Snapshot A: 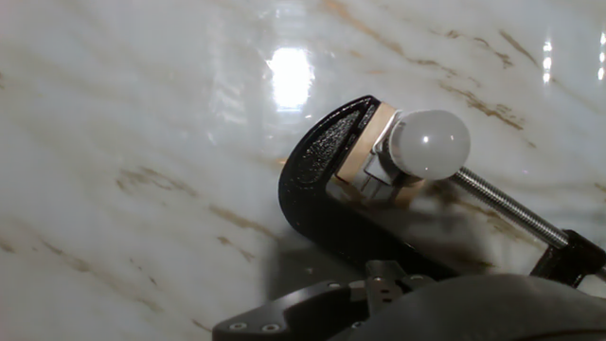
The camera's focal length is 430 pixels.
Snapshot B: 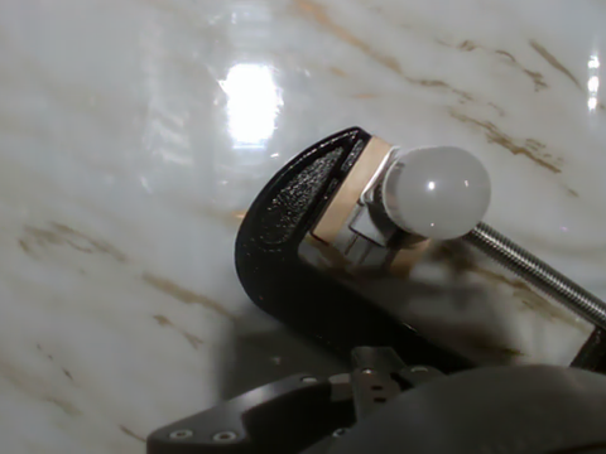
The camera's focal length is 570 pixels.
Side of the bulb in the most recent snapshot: right.
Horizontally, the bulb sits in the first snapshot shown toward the right.
